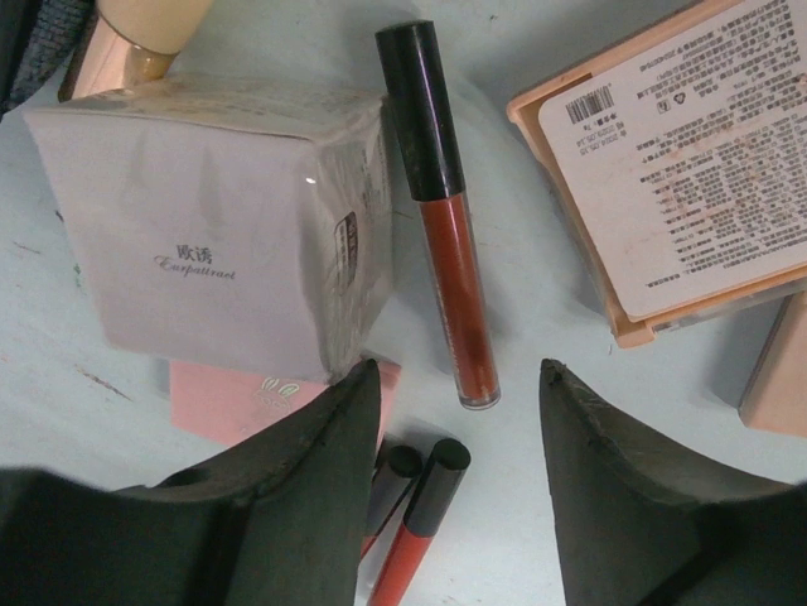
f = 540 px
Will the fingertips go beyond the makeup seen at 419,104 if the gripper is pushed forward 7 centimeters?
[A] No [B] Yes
[B] Yes

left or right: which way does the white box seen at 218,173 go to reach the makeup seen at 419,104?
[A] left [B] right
[B] right

